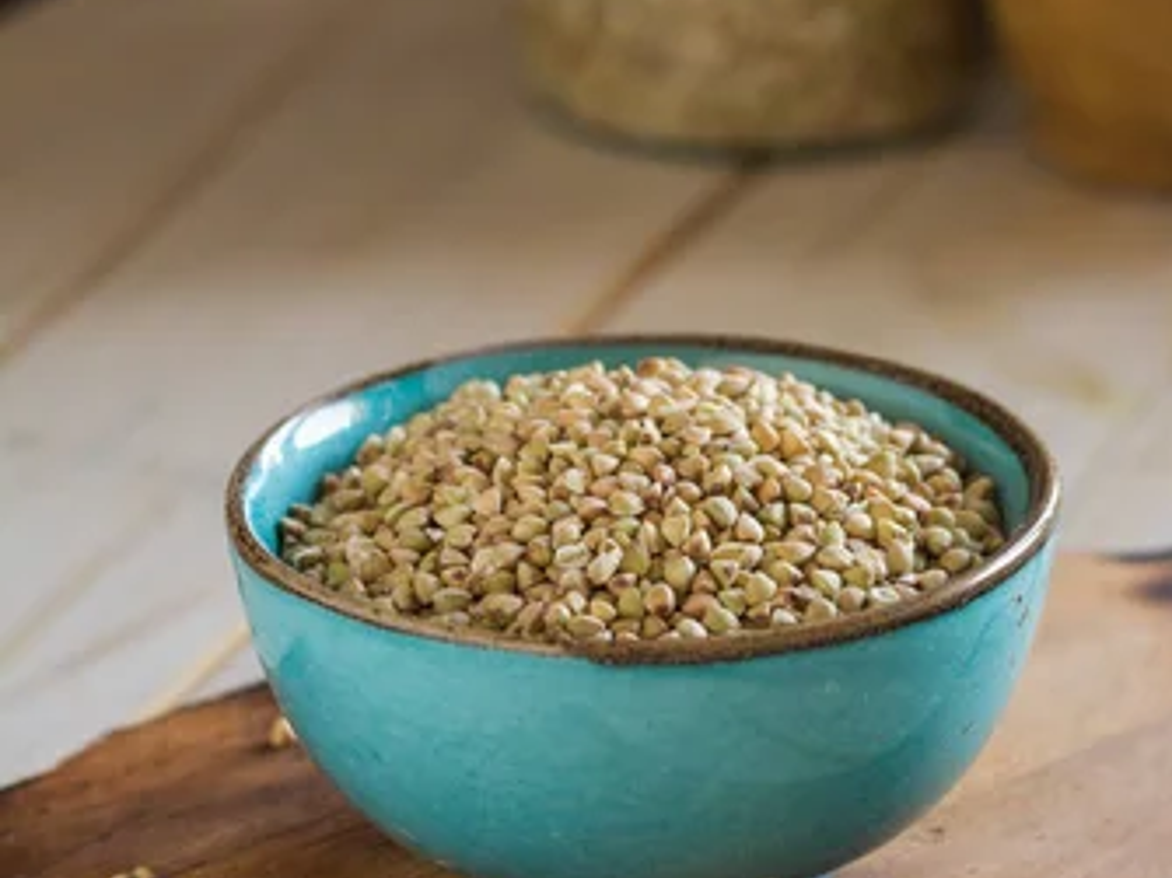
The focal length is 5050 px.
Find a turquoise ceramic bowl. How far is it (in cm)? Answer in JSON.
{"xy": [648, 722], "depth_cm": 67.5}
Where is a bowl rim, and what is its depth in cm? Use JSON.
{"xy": [680, 648], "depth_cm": 67.2}
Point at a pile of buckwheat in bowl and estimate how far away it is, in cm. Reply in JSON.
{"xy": [645, 505], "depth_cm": 70.8}
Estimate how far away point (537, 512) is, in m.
0.709
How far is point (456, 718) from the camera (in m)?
0.679
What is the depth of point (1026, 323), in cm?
100.5
